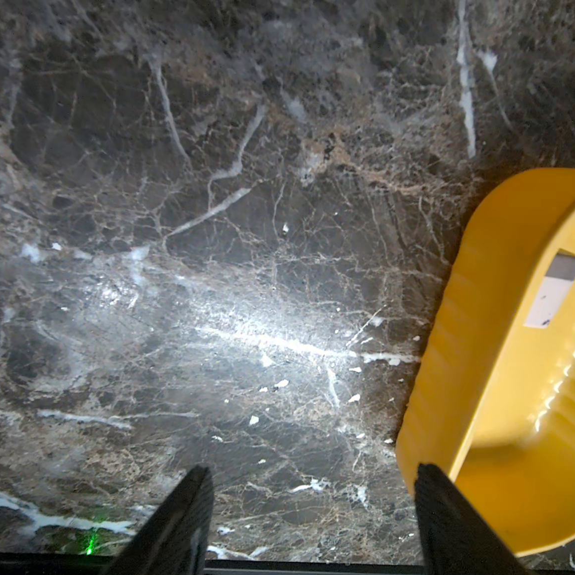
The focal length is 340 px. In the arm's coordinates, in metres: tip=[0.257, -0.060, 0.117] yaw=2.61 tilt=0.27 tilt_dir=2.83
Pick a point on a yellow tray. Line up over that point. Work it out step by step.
Yellow tray: at (544, 411)
Where the gripper would land: (260, 311)
Gap right in the image: about 0.225 m
Gap up in the image: about -0.112 m
Image right, in the arm's axes = (cos(yaw), sin(yaw)) = (cos(2.61), sin(2.61)) = (-0.862, 0.507)
Image up, in the arm's axes = (-sin(yaw), cos(yaw)) = (-0.507, -0.862)
Move = gap right * image right + gap up * image up = 0.225 * (-0.862, 0.507) + (-0.112) * (-0.507, -0.862) = (-0.137, 0.211) m
Goal = tip + move = (0.257, -0.060) + (-0.137, 0.211) = (0.120, 0.151) m
Distance to move = sqrt((-0.137)^2 + 0.211^2) = 0.252 m
Already lined up (within 0.02 m)? 0.252 >= 0.02, so no
